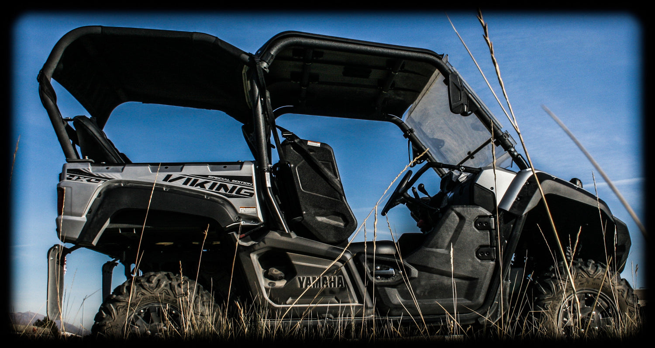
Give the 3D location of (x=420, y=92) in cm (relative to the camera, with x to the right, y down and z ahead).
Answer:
(77, -67, 358)

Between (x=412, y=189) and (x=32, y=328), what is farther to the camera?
(x=412, y=189)

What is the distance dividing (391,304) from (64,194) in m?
2.05

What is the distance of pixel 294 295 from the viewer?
8.78 ft

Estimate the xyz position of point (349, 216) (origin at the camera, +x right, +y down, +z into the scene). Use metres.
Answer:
(0.15, 0.29, 2.97)

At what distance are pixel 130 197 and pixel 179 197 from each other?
10.6 inches

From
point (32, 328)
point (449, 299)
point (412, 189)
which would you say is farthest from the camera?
point (412, 189)

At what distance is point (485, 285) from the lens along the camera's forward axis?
2.82 metres

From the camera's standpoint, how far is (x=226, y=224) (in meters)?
2.54

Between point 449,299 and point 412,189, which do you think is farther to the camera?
point 412,189

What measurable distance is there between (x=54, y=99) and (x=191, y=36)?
91 cm

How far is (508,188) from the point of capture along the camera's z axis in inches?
116

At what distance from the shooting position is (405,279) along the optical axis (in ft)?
9.19

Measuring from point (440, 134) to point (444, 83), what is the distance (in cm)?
63

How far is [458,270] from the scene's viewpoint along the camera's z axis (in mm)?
2824

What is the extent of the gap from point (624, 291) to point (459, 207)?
1191 mm

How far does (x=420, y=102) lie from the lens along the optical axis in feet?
12.0

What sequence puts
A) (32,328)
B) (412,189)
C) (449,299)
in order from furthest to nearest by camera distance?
(412,189), (449,299), (32,328)

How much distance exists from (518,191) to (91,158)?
9.04 feet

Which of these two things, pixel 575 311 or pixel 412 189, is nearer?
pixel 575 311

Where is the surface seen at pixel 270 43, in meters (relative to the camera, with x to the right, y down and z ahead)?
(-0.36, -0.81, 2.71)

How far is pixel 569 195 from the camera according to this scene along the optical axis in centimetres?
293

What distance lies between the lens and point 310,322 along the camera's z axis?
8.62 feet
